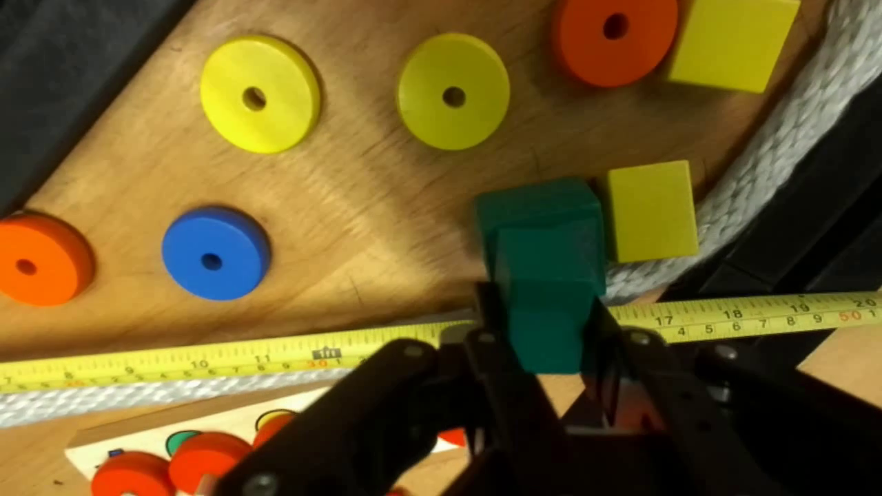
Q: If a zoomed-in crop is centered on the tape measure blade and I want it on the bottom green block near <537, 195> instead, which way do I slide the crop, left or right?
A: Left.
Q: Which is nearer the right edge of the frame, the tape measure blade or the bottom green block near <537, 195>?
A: The tape measure blade.
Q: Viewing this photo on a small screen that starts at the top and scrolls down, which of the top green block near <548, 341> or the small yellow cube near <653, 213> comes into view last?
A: The top green block.
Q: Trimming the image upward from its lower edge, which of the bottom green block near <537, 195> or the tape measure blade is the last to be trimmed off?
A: The bottom green block.
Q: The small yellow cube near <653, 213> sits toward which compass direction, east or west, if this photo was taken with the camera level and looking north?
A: East.
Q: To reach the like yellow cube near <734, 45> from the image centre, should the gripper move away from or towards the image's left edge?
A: Away from.
